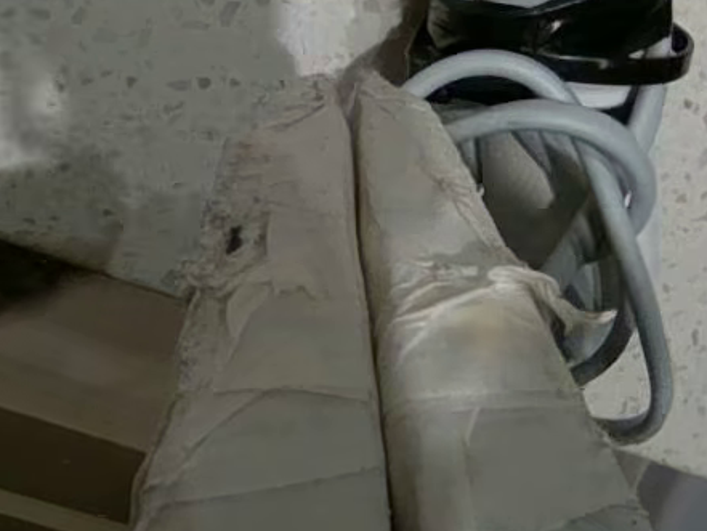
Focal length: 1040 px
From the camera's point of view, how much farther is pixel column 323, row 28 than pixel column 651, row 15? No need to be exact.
38 mm.
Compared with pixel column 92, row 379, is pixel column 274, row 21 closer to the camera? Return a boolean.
True
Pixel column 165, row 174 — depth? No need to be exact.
228 mm.
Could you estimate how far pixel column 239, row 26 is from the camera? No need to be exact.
224 mm.
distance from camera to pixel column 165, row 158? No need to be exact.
227 mm.
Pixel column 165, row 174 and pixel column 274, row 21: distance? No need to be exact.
42 mm.
